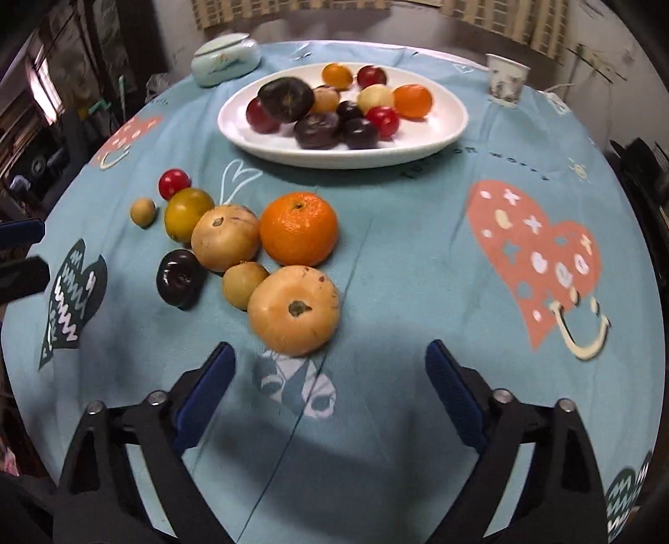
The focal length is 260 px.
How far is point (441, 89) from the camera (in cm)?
22.3
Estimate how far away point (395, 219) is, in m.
0.167
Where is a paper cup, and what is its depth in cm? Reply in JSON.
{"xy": [507, 93], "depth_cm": 24.5}
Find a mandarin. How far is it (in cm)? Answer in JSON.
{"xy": [298, 225], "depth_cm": 13.1}
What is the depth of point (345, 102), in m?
0.196
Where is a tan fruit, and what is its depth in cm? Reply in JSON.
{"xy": [293, 309], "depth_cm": 11.4}
